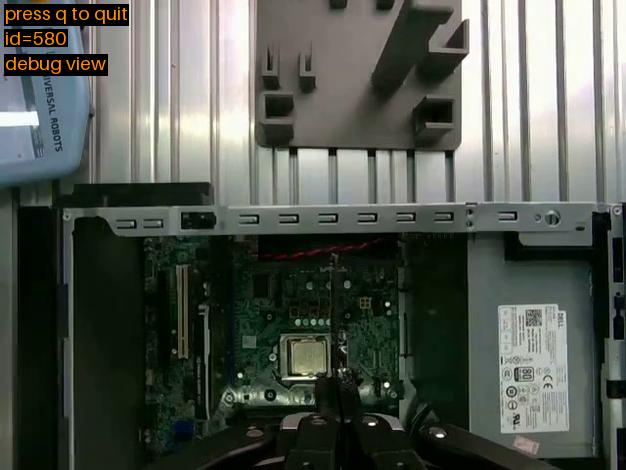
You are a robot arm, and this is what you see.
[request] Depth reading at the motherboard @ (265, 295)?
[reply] Approximately 37.1cm.
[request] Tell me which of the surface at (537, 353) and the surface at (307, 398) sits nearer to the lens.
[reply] The surface at (537, 353).
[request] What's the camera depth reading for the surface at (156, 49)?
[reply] Approximately 38.5cm.
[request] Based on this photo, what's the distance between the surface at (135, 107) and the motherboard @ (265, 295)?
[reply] Approximately 22.9cm.
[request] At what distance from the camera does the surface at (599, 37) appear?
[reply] Approximately 39.6cm.
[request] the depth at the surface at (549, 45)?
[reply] Approximately 39.5cm.
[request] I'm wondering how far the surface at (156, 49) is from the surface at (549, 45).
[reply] Approximately 40.0cm.
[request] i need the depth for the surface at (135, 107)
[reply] Approximately 38.6cm.
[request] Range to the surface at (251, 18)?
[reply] Approximately 38.6cm.
